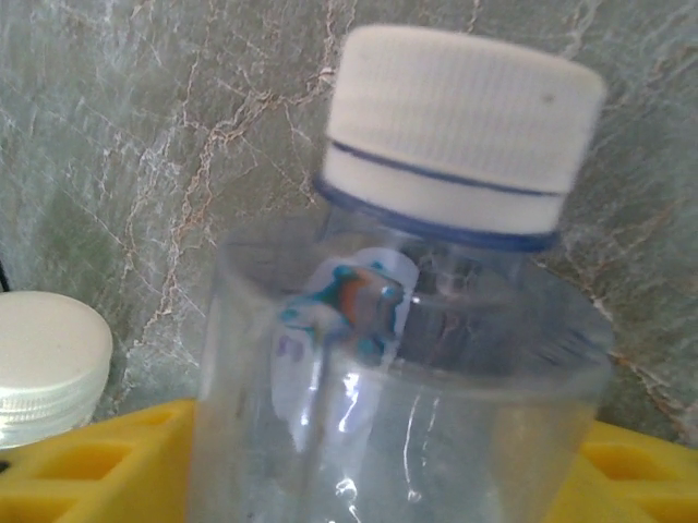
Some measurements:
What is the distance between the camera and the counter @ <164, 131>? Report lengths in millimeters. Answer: 114 mm
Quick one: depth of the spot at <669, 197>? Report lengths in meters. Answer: 0.070 m
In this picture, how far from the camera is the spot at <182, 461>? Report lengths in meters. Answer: 0.078 m
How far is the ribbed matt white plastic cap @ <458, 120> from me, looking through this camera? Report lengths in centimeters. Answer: 7.1 cm
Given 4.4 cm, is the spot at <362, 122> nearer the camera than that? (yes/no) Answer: no
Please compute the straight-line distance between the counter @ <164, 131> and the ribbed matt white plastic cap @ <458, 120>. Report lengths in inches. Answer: 3.2 in
